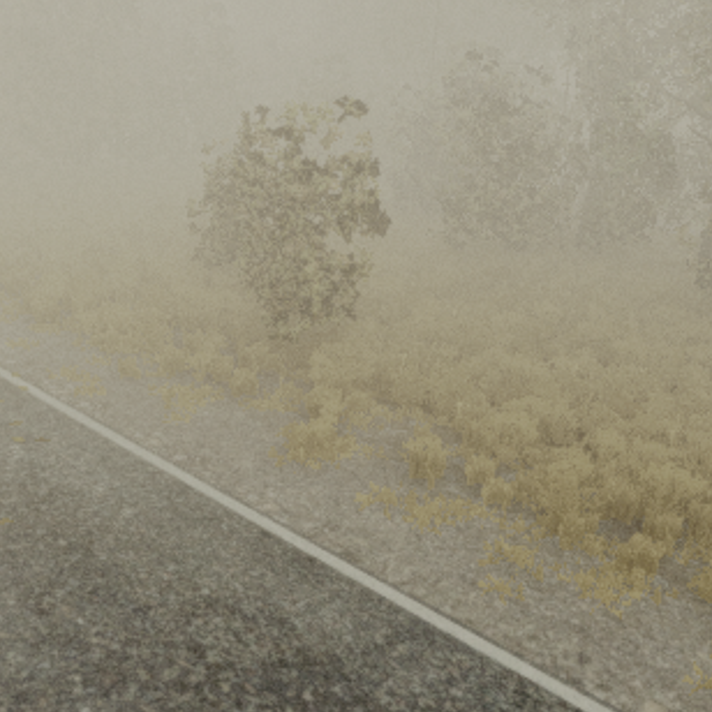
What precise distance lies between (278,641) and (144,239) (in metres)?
14.6

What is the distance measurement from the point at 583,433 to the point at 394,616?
5676 millimetres

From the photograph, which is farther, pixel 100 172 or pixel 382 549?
pixel 100 172

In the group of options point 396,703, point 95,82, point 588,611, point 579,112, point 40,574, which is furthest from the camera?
point 95,82

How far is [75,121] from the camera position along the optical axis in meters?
27.6

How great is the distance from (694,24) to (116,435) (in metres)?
13.7

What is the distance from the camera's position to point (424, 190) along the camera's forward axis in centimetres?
2355

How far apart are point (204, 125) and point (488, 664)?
2854cm

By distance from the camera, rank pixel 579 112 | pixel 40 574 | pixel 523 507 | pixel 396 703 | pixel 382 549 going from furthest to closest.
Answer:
pixel 579 112 > pixel 523 507 > pixel 382 549 > pixel 40 574 > pixel 396 703

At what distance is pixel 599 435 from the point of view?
30.2ft

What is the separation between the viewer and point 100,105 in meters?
27.4

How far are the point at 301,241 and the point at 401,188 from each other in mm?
13029

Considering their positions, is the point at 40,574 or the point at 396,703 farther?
the point at 40,574

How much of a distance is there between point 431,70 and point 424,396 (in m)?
19.0

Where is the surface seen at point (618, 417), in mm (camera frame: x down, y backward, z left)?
(893, -10373, -3553)

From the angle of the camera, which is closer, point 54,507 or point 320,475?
point 54,507

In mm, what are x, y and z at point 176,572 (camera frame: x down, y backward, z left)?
(1885, -6145, 1559)

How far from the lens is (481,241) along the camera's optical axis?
2072 centimetres

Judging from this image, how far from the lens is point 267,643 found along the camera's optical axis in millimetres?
5438

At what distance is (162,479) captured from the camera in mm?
7689

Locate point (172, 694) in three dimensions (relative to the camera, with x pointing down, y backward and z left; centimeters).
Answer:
(235, -481, 127)

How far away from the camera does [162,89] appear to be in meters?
29.5
